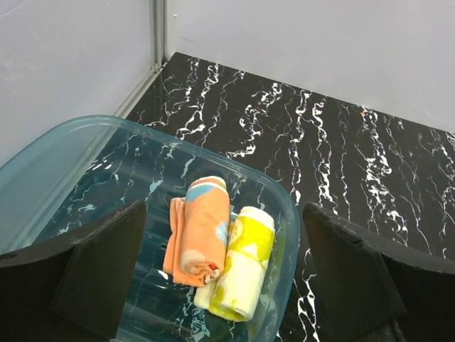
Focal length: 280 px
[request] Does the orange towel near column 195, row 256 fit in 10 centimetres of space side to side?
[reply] Yes
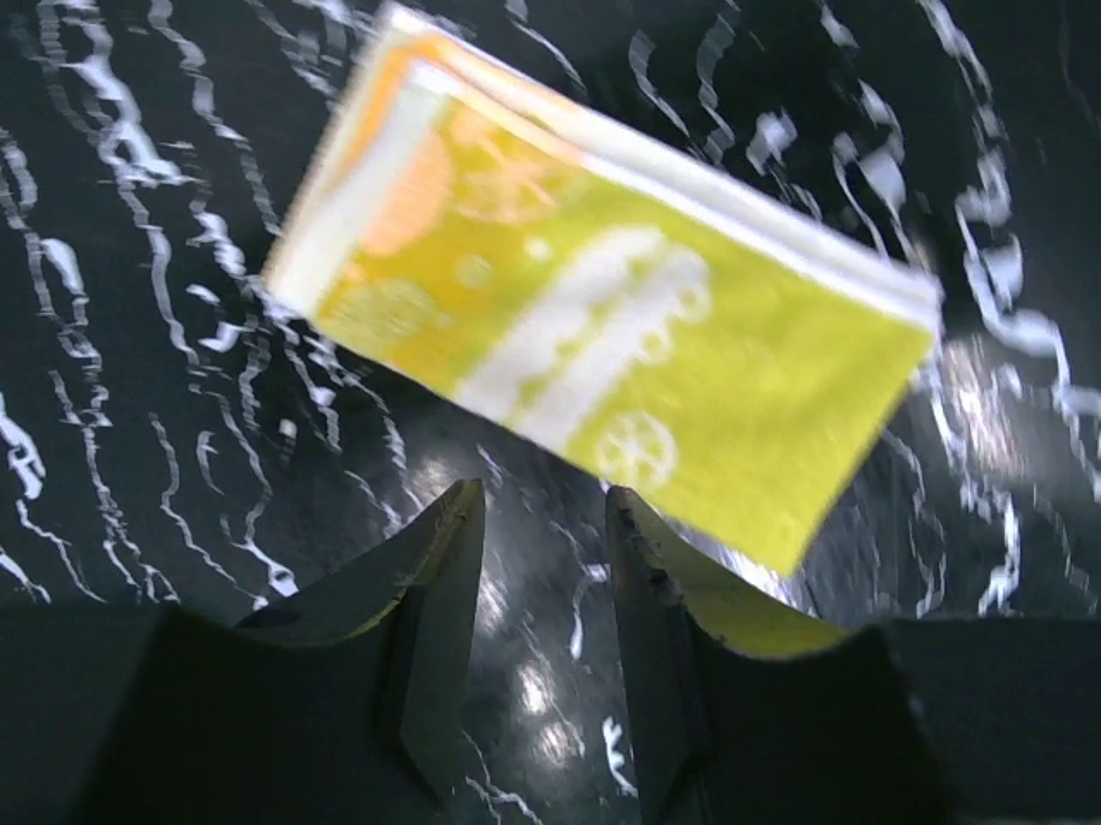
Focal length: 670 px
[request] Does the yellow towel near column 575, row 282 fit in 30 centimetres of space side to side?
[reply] Yes
